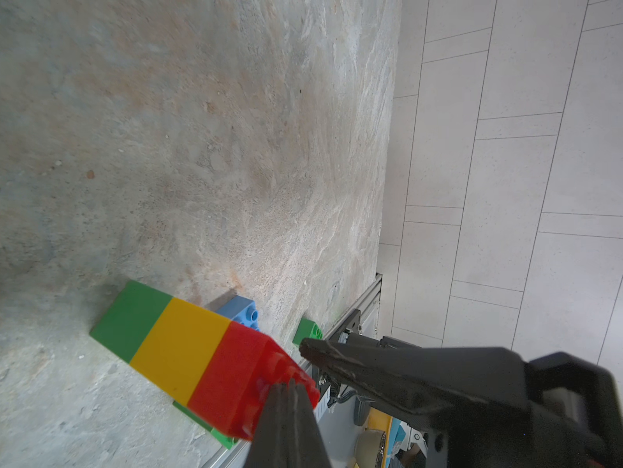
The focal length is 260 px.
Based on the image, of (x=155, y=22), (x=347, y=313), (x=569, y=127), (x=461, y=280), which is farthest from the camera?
(x=461, y=280)

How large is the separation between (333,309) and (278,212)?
0.20 meters

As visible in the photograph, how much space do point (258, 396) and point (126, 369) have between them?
92mm

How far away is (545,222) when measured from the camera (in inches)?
22.16

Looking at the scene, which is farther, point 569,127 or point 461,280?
point 461,280

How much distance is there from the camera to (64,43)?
0.312ft

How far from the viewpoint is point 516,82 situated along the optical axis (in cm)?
55.3

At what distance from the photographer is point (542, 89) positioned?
538mm

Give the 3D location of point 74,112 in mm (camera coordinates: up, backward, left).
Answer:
(46, -99, 96)

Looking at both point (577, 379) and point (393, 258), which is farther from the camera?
point (393, 258)

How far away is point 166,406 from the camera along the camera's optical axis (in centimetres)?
15.2

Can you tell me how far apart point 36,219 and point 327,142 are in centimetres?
25.8

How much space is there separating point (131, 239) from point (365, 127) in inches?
14.04

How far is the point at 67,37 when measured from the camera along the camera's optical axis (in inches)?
3.78

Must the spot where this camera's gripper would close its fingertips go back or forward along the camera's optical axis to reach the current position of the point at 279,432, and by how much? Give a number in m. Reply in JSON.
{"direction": "back", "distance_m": 0.027}

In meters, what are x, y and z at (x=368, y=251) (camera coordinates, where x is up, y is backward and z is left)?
(-0.032, -0.500, -0.104)

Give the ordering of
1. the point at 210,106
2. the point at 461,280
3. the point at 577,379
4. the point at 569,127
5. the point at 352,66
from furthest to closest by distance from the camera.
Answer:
the point at 461,280
the point at 569,127
the point at 352,66
the point at 210,106
the point at 577,379

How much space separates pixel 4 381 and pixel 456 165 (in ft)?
2.33

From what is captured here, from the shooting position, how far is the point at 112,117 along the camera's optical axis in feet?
0.36

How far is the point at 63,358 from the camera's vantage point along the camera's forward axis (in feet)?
0.34

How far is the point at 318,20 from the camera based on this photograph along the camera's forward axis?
0.25 metres

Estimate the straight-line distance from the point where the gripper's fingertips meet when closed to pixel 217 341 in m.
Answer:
0.03

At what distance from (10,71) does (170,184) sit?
0.220ft

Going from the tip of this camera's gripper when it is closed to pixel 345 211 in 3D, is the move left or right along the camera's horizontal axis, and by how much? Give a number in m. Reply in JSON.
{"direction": "right", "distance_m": 0.054}

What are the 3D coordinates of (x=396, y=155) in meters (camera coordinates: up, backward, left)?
(0.176, -0.662, -0.202)

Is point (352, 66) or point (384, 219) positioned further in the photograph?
point (384, 219)

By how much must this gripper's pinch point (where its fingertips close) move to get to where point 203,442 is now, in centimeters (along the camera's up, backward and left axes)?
(-9.2, -9.1, 7.3)
